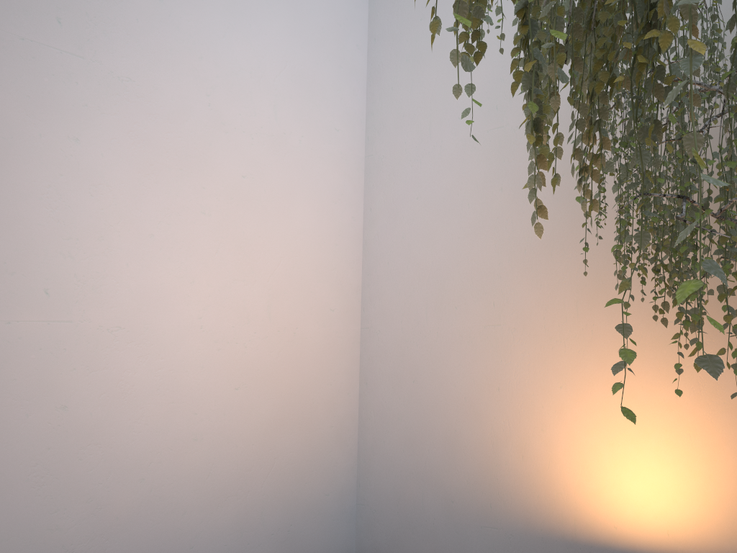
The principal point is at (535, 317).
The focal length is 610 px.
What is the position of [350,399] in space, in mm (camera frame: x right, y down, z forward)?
(-926, 406, 3004)

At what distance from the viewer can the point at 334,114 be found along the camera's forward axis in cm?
293

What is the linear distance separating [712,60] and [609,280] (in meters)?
1.02

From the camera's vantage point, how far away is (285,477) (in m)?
2.67

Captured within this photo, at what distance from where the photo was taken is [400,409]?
2.91 metres

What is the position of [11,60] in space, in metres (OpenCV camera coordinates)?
(-1.63, -0.78, 1.85)

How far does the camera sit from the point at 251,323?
2538mm

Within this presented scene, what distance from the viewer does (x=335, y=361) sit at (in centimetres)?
292

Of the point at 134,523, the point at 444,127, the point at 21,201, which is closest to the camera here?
the point at 21,201

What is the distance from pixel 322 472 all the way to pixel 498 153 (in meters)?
1.68

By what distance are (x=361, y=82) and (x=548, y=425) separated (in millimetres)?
1999

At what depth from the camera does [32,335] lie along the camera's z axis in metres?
1.89

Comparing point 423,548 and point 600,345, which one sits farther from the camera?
point 423,548

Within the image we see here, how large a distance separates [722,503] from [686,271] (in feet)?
3.01

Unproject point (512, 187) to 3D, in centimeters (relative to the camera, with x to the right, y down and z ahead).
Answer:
(-12, -57, 264)

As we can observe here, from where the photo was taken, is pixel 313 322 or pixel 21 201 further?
pixel 313 322

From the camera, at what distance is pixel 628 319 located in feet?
7.70

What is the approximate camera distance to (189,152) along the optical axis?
7.61ft

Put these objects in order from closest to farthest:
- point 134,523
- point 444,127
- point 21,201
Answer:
1. point 21,201
2. point 134,523
3. point 444,127

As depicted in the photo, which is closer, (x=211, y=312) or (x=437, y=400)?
(x=211, y=312)

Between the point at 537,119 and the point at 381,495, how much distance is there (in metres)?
2.47

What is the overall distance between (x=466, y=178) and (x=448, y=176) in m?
0.11

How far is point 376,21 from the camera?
310 centimetres
